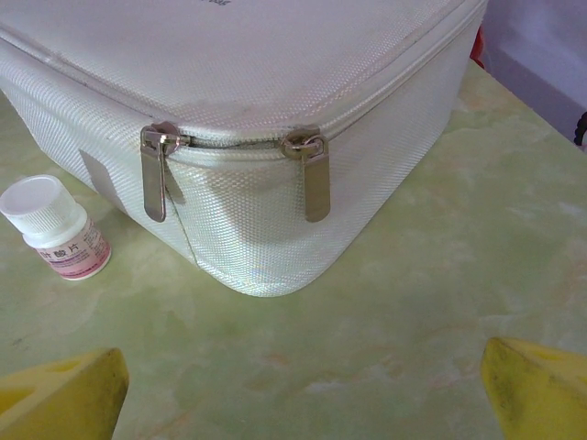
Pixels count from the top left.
Distance of point (x=414, y=223) from the lens? Looks like 0.204 m.
Distance of point (x=555, y=229) from the lens? Looks like 0.198 m.
Distance of point (x=10, y=267) from the lens? Looks like 0.192 m.
Distance of point (x=329, y=214) from the lens? Looks like 0.153 m.
Distance of point (x=503, y=143) from the lens? Looks like 0.249 m.
Distance of point (x=11, y=143) from the lens? Looks like 0.267 m.
Point (x=125, y=243) closer than 0.1 m to the lens? nope
